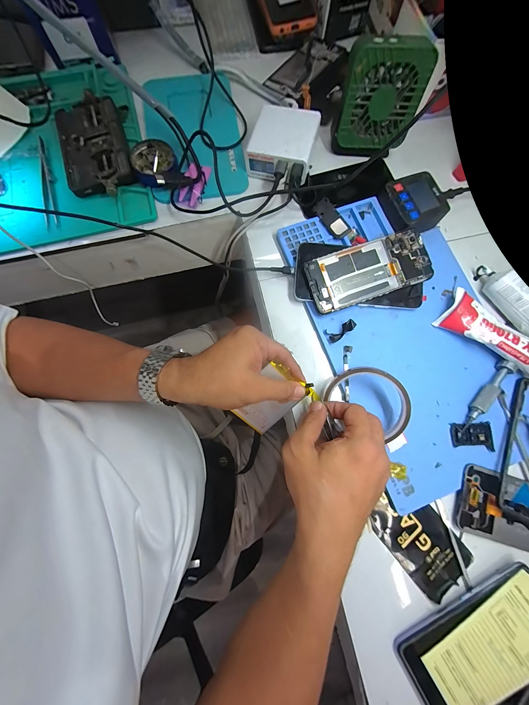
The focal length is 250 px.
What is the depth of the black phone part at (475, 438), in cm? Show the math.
Edge pixels: (450, 436), (492, 436)
Real size across the line of sight ~ 5.0 cm
Size in the image = 492 - 450 = 42 px
Depth = focal length * real size / size in the image = 250 * 5.0 / 42 = 29.8 cm
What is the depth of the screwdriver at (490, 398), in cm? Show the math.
Edge pixels: (512, 364), (464, 426)
Real size across the line of sight ~ 9.5 cm
Size in the image = sqrt((512 - 464)**2 + (426 - 364)**2) = 78 px
Depth = focal length * real size / size in the image = 250 * 9.5 / 78 = 30.4 cm
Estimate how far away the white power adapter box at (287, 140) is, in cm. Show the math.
Edge pixels: (290, 107), (271, 181)
Real size across the line of sight ~ 10.9 cm
Size in the image = sqrt((290 - 271)**2 + (181 - 107)**2) = 76 px
Depth = focal length * real size / size in the image = 250 * 10.9 / 76 = 35.9 cm
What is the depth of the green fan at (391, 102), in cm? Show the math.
Edge pixels: (397, 34), (367, 156)
Real size across the line of sight ~ 16.7 cm
Size in the image = sqrt((397 - 367)**2 + (156 - 34)**2) = 126 px
Depth = focal length * real size / size in the image = 250 * 16.7 / 126 = 33.1 cm
